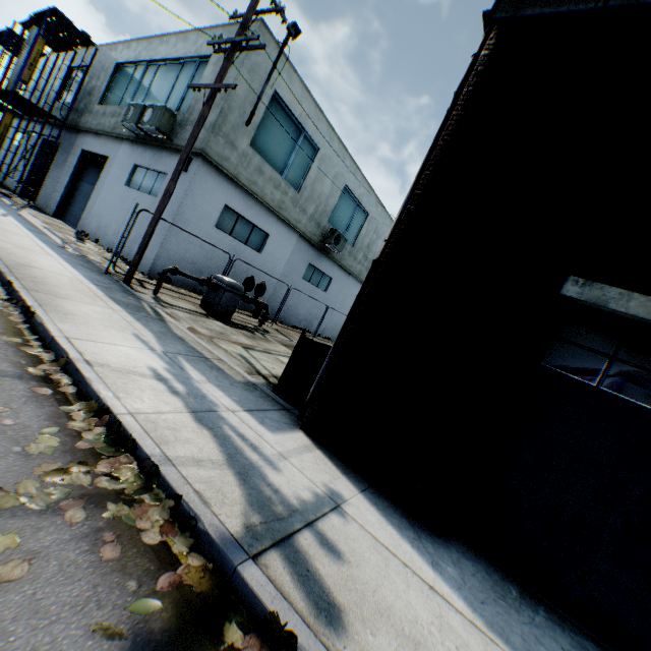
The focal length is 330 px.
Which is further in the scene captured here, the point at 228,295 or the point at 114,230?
the point at 114,230

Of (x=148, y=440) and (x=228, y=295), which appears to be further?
(x=228, y=295)

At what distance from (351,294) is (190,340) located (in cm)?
1787

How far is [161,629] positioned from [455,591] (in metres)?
2.47

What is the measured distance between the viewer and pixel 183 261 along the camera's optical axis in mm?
12867

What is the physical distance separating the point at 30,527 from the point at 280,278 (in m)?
15.9

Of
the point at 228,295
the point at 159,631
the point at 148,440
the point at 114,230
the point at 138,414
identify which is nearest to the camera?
the point at 159,631

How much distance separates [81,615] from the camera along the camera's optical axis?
1.67 meters

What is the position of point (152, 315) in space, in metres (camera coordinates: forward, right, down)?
(7.23, -3.85, -0.21)

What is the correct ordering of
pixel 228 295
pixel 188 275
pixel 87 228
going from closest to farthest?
pixel 188 275 < pixel 228 295 < pixel 87 228

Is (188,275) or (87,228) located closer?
(188,275)

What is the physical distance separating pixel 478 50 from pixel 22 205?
20.3 meters

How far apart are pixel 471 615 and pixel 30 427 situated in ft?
13.1

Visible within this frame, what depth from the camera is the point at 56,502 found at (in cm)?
219

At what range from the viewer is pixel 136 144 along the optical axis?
47.5ft

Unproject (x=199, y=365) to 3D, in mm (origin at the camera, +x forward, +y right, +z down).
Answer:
(5539, -2138, 684)

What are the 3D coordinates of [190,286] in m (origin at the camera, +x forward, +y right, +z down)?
(13.53, -5.60, -1.63)

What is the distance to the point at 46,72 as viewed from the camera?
2336 cm

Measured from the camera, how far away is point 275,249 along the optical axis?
53.6ft

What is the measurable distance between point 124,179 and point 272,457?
15665mm

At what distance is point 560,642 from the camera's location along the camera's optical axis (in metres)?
2.92

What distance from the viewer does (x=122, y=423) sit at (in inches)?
120

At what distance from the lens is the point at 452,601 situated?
2770mm
